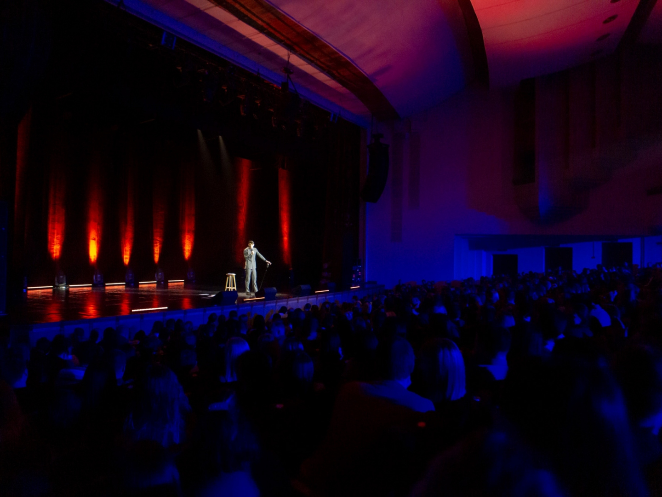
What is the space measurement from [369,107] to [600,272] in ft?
27.0

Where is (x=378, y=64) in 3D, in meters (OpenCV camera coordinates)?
(1.16, -4.55, 11.39)

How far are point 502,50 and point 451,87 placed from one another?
3326mm

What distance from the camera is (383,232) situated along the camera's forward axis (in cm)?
1630

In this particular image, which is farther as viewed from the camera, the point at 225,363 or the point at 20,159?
the point at 20,159

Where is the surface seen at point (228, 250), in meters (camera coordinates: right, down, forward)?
(-3.41, 0.07, 15.31)

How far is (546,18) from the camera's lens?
30.9 ft

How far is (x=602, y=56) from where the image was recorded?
1238 centimetres

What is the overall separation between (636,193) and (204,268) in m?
13.1

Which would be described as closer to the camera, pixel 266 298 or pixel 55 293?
pixel 266 298

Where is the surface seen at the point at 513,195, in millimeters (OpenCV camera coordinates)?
(5554, -1601, 14064)

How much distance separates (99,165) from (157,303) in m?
5.88

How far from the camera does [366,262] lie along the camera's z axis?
53.8 feet

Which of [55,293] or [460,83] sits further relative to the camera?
[460,83]

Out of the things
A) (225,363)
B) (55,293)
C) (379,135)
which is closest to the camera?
(225,363)

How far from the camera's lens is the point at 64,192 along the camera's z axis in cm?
1242

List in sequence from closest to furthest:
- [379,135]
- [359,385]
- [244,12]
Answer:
[359,385], [244,12], [379,135]

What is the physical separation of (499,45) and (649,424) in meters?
11.1

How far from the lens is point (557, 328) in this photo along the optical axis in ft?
11.0

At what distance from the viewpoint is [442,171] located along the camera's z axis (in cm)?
1536

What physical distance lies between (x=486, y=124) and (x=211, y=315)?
12164 millimetres

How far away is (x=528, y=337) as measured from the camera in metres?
2.85

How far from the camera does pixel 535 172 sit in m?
12.6
